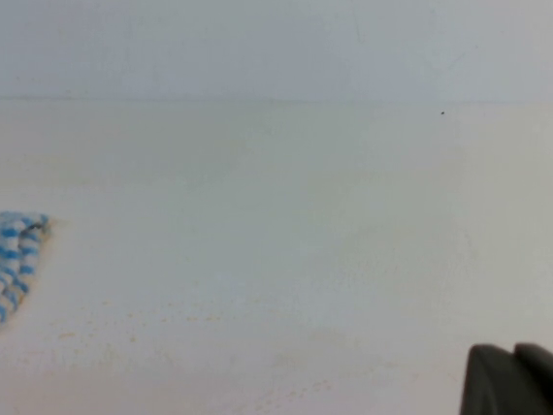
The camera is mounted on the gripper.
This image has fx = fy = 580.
Question: how far away is the spot at pixel x=213, y=204 from the camera in this shot
Answer: 451 mm

Question: how far away is the spot at pixel x=321, y=335 from the camera in this shot
Answer: 350 mm

Question: how far away is the spot at pixel x=281, y=367 from the camera in this shot
Answer: 327 mm

Question: how far away is the spot at pixel x=368, y=410 from the camera in this shot
Answer: 310 mm

Question: how far away is the spot at pixel x=211, y=111 from the camera in this shot
Answer: 580 mm

